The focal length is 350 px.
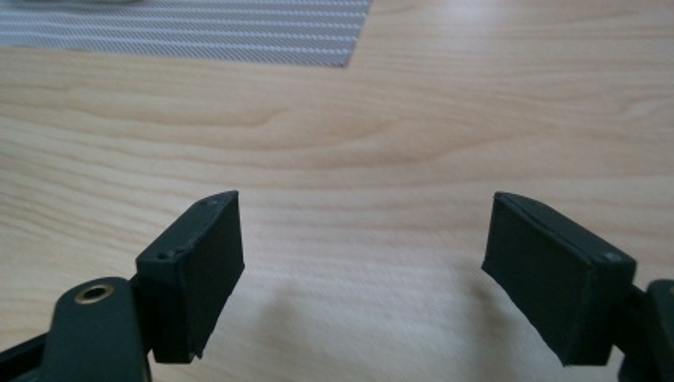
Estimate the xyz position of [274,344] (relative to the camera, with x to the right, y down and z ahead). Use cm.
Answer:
(-2.0, 5.1, 11.4)

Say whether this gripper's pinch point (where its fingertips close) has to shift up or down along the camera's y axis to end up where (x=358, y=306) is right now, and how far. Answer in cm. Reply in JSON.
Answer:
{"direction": "down", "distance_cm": 3.1}

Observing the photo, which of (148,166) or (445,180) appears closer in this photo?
(445,180)

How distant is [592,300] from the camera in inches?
2.56

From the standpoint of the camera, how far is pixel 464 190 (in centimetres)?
13.7

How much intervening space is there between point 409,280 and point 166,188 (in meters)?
0.111

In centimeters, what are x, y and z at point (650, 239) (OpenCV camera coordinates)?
(10.9, 1.6, 11.9)

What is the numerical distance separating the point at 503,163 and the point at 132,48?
22.4cm

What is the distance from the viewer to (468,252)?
12.5 centimetres

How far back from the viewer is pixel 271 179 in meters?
0.151

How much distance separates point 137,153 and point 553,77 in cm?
20.1

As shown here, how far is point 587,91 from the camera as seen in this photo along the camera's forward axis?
153 mm

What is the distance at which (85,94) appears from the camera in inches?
7.61

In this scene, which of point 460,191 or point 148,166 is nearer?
point 460,191

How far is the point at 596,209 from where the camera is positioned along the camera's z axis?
127 millimetres

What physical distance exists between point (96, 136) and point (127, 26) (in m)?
0.102

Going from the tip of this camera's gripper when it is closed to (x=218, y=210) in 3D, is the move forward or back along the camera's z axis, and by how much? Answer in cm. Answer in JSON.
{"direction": "back", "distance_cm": 2.9}

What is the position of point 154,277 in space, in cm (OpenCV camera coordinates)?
(-3.4, 1.6, 6.5)

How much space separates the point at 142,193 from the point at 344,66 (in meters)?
0.116

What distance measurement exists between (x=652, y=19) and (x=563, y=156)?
0.107 meters

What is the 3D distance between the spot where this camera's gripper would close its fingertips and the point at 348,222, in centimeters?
2.4

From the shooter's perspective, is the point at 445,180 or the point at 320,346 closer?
the point at 320,346

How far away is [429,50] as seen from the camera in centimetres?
18.1

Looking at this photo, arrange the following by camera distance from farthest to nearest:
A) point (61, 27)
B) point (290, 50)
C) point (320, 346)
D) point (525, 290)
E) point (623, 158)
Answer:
1. point (61, 27)
2. point (290, 50)
3. point (623, 158)
4. point (320, 346)
5. point (525, 290)

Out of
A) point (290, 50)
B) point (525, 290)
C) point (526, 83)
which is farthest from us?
point (290, 50)

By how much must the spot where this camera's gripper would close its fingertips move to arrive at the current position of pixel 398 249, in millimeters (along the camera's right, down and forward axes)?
(14, 13, 16)

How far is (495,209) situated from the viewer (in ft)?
0.302
